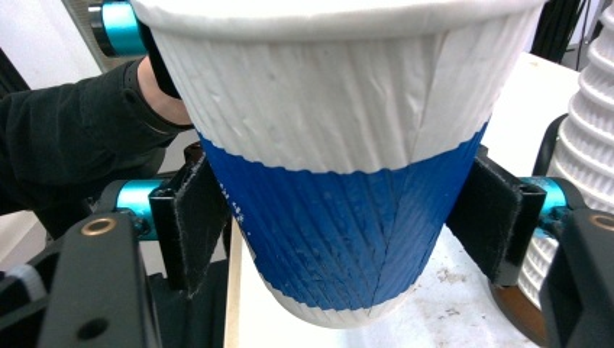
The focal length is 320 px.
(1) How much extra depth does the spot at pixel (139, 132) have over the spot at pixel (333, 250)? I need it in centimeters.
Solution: 18.6
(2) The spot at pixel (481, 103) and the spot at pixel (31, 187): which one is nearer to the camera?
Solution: spot at pixel (481, 103)
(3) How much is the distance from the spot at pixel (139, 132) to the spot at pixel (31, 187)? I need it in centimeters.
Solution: 14.2
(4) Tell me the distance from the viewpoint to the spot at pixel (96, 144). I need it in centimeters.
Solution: 27.3
